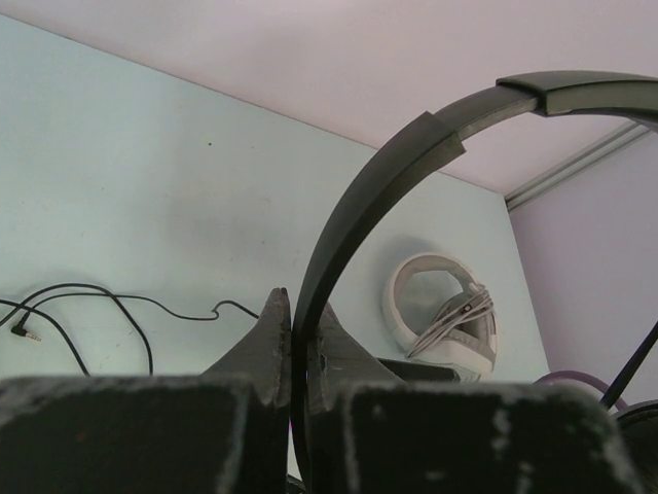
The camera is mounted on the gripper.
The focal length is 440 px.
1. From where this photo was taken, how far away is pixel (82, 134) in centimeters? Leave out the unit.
54.2
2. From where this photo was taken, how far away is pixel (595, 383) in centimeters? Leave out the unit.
80.0
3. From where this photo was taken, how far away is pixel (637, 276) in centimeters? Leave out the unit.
78.3
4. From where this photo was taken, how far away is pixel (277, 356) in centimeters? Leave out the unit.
8.9
